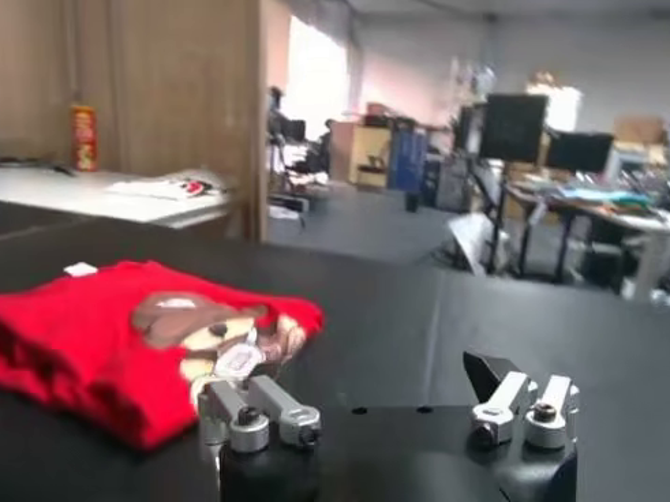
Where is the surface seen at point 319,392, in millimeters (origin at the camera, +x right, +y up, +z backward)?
(-12, -119, -379)

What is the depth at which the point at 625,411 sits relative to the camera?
396 millimetres

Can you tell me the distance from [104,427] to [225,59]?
150.1cm

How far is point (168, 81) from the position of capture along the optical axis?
161.8 centimetres

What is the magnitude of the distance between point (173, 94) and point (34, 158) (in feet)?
1.863

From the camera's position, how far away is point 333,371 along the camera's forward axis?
0.415 m

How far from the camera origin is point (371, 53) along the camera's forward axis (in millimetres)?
5990

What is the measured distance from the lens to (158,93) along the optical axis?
163.4cm

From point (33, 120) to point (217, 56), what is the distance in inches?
30.20

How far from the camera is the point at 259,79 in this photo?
1527 mm

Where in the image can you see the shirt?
[112, 341]

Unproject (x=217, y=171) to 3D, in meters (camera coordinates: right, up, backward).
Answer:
(-0.421, 0.287, -1.652)

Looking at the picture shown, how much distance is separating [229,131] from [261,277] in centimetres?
109.3

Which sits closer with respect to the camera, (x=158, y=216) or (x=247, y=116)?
(x=158, y=216)

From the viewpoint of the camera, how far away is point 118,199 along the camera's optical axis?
114.0cm

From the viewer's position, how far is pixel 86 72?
1691 millimetres
